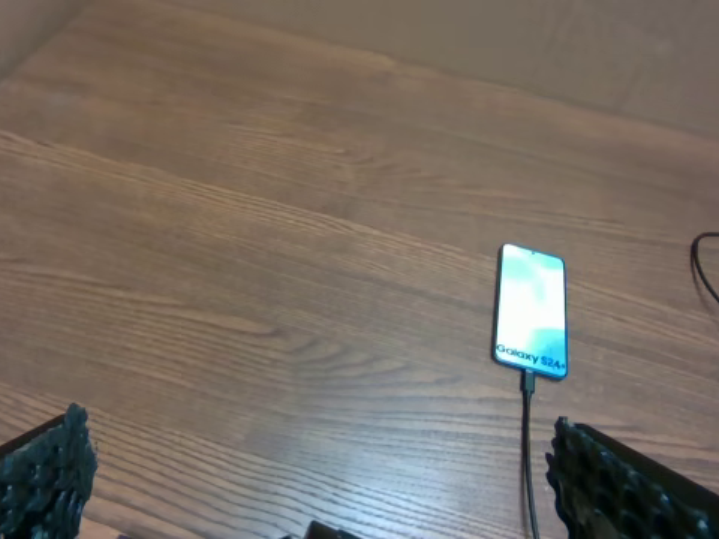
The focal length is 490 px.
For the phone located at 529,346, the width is 78 mm.
